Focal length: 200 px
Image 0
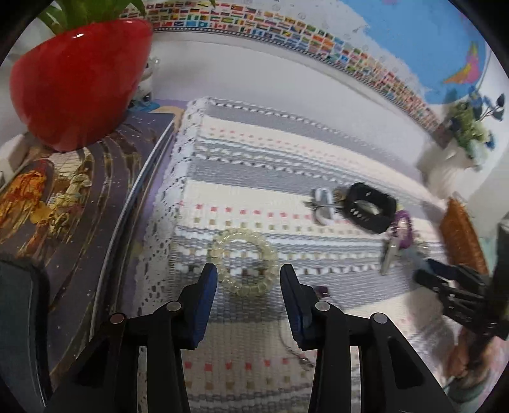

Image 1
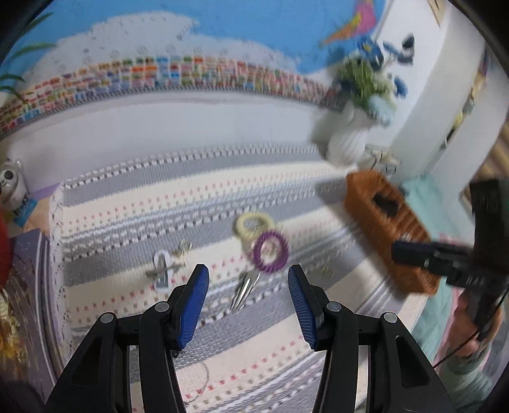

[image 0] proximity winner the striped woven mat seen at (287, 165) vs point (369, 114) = striped woven mat seen at (287, 165)
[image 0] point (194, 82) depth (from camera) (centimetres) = 26.5
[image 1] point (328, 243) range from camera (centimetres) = 29.7
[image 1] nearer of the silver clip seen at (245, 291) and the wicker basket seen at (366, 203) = silver clip
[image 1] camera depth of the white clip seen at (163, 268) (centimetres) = 20.5
